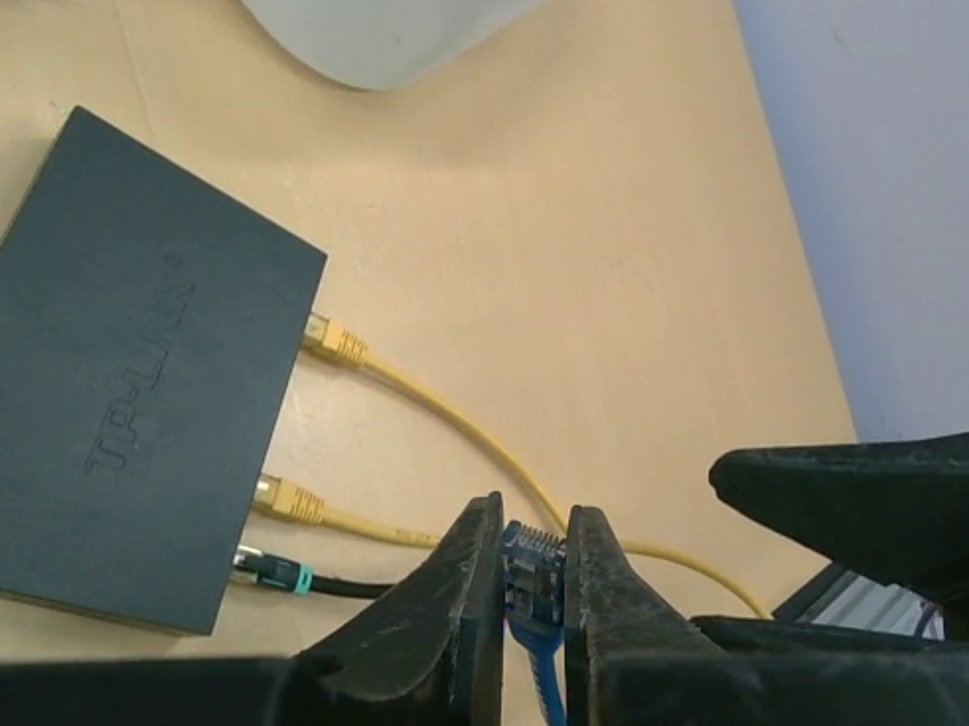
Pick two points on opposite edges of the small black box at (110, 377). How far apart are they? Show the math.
Real span ~ 15.4 cm
Opposite edges: (43, 598), (175, 166)
Span in pixels = sqrt((175 - 43)**2 + (598 - 166)**2) = 452 px
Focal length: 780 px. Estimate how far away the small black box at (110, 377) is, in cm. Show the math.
Distance from the camera = focal length * real span / span in pixels = 780 * 15.4 / 452 = 26.6 cm
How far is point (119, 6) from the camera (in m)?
0.298
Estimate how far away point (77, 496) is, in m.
0.235
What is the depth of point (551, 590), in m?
0.140
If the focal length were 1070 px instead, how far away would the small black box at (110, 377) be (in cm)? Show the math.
Distance from the camera = focal length * real span / span in pixels = 1070 * 15.4 / 452 = 36.5 cm
